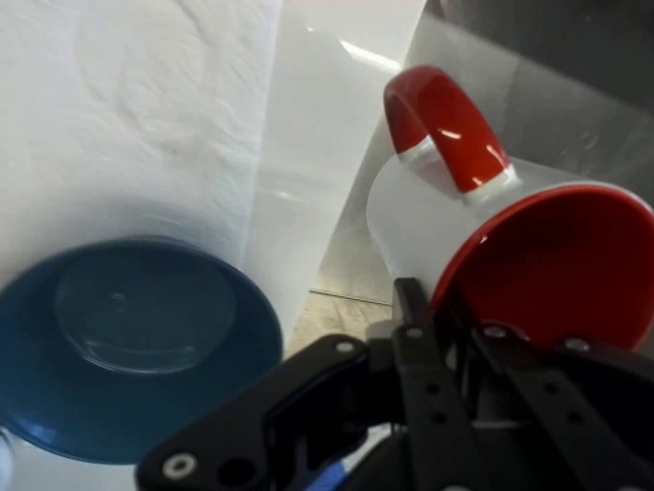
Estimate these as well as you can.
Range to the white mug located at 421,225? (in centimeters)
The depth is 17.0 cm.

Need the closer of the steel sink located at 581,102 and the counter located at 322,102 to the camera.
The counter, it seems.

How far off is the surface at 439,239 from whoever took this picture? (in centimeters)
About 15.6 cm from the camera.

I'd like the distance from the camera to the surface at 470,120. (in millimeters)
Its depth is about 143 mm.

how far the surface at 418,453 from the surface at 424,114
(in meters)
My estimate is 0.102 m.

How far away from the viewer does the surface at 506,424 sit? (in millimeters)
Estimated at 97 mm.

